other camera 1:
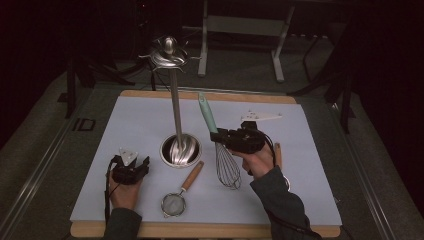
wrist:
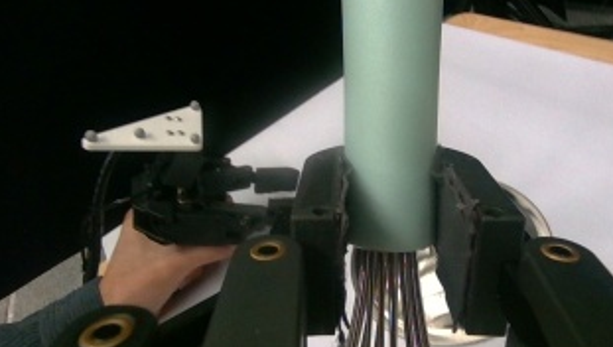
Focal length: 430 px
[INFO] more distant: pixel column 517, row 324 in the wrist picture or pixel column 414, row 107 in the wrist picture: pixel column 414, row 107 in the wrist picture
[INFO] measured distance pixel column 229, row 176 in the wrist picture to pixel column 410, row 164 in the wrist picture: 30.0 centimetres
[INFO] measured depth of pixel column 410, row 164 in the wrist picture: 9.4 centimetres
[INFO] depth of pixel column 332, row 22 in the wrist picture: 130.5 centimetres
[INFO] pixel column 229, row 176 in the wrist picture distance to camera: 38.0 centimetres
